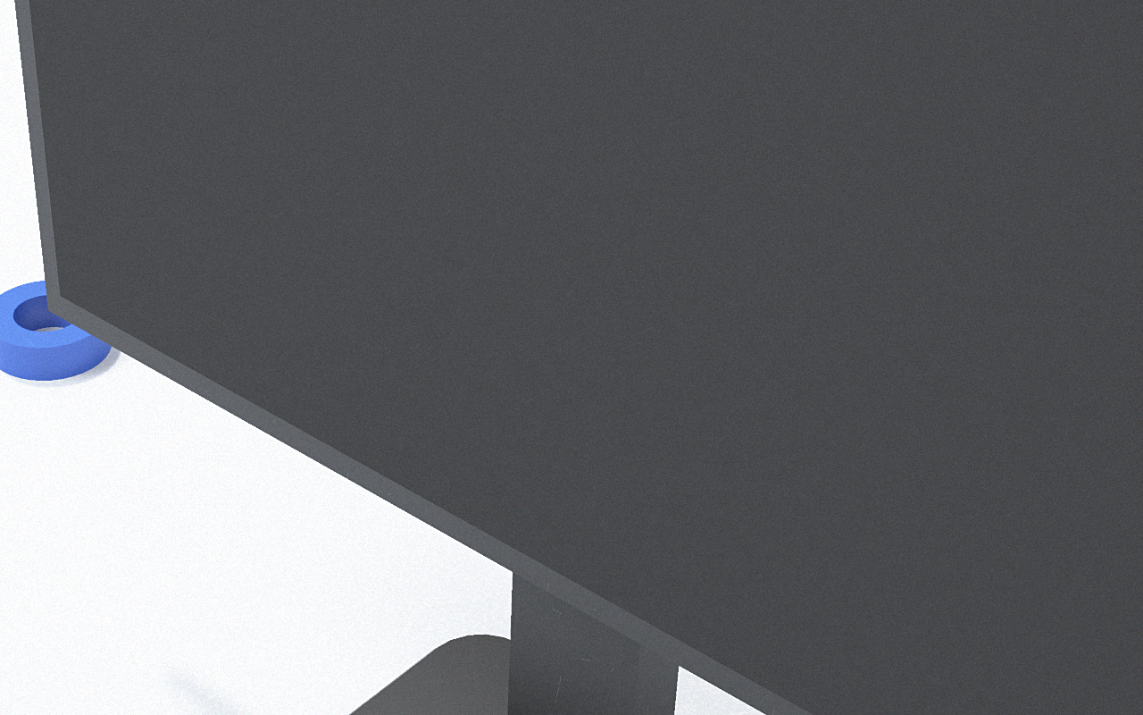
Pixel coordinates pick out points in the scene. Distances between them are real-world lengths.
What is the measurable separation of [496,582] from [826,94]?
16.86 inches

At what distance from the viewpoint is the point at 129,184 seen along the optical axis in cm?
80.1

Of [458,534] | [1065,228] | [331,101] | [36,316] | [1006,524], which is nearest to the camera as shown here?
[1065,228]

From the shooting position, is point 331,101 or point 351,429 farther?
point 351,429

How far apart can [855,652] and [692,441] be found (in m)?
0.079

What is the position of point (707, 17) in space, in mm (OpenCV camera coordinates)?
(36, -90, 598)

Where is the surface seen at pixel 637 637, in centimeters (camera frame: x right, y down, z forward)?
(2.1, 9.1, 73.1)

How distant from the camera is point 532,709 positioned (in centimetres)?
80.1

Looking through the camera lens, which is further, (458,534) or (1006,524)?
(458,534)

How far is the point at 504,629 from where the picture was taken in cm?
94.3

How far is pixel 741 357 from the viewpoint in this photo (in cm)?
64.5

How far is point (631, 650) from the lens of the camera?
2.463 feet

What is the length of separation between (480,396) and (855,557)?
0.143 m

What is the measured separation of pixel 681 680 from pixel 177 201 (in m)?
0.294

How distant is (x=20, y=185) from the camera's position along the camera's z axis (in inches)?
48.01

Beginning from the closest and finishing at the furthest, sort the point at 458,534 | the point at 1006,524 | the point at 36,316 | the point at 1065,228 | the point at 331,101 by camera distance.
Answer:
the point at 1065,228 → the point at 1006,524 → the point at 331,101 → the point at 458,534 → the point at 36,316

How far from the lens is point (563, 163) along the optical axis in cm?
65.7

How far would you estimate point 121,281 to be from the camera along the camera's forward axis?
0.832m

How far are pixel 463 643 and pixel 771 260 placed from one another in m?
0.346

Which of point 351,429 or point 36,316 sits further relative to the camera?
point 36,316

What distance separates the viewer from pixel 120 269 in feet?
2.718

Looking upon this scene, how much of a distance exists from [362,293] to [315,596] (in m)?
0.247

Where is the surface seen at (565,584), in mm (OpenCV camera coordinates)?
(-2, 75, 742)
